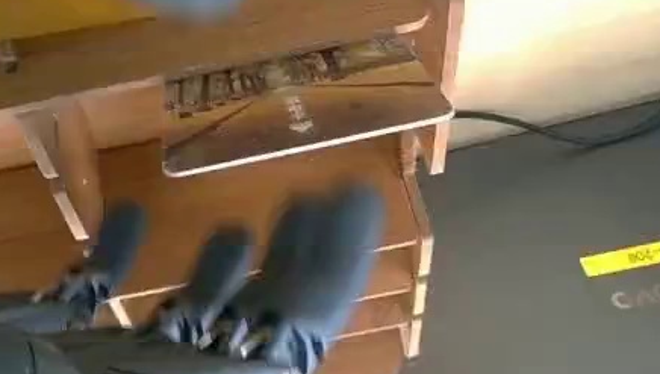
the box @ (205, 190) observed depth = 22.7 cm
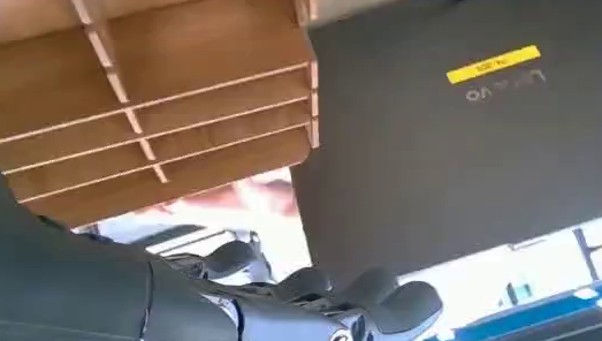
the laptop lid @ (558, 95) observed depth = 38.3 cm
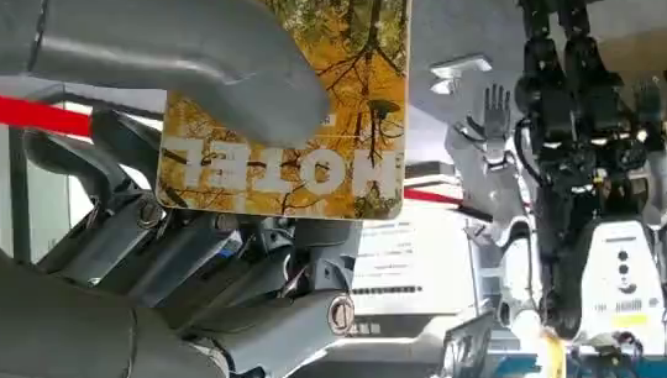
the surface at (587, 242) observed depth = 173.3 cm
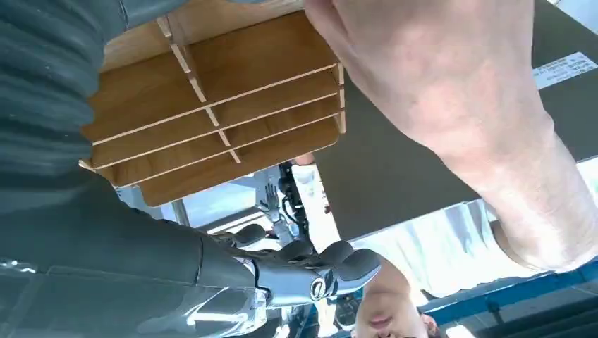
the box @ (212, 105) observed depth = 24.3 cm
